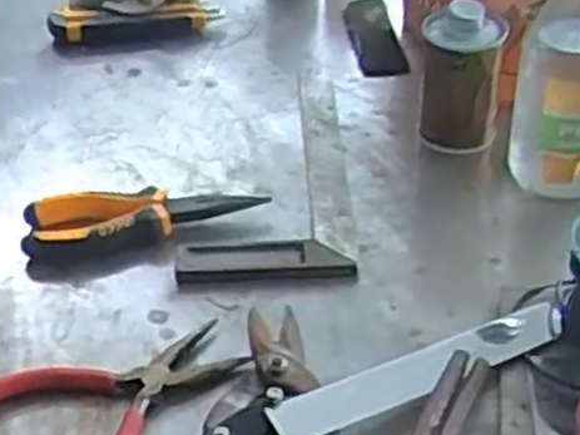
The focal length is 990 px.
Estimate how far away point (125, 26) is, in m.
0.854
